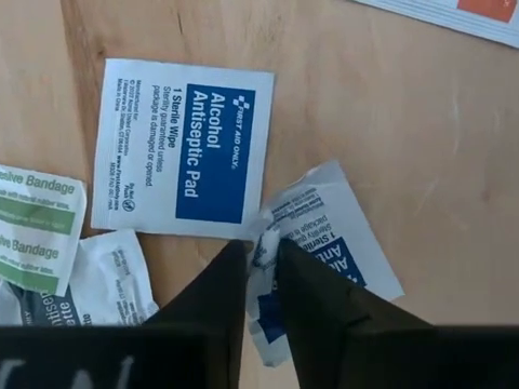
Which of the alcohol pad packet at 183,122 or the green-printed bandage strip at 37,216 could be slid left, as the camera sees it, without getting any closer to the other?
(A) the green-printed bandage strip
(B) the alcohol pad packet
(A) the green-printed bandage strip
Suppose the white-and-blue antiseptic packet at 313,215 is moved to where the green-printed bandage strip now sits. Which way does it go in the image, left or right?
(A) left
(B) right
(A) left
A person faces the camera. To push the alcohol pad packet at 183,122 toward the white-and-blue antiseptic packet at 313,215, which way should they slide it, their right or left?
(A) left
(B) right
(A) left
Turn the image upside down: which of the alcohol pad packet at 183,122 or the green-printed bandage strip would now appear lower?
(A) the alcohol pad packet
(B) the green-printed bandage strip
(A) the alcohol pad packet
